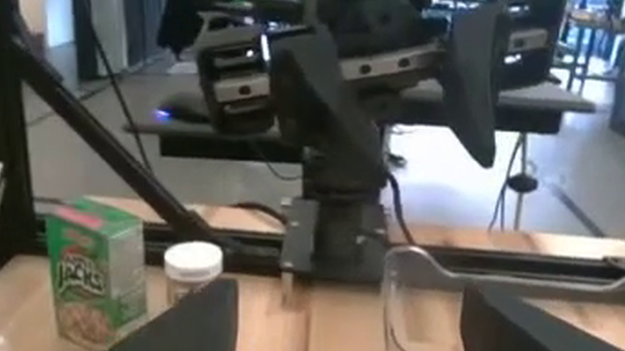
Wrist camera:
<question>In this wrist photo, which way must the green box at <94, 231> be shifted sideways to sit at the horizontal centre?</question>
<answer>Right</answer>
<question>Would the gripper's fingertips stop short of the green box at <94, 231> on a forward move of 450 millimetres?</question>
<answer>No</answer>
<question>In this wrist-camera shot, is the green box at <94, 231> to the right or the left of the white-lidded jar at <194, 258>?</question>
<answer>Left</answer>
